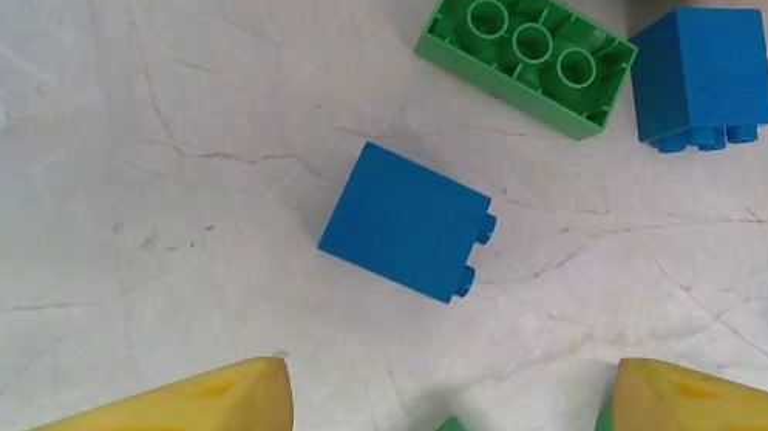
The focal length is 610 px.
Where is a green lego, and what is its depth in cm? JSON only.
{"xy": [496, 33], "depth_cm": 19.3}
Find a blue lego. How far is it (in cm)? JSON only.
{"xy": [407, 223], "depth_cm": 16.3}
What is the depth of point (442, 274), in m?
0.16
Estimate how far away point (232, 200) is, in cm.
18.5
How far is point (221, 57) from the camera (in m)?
0.19
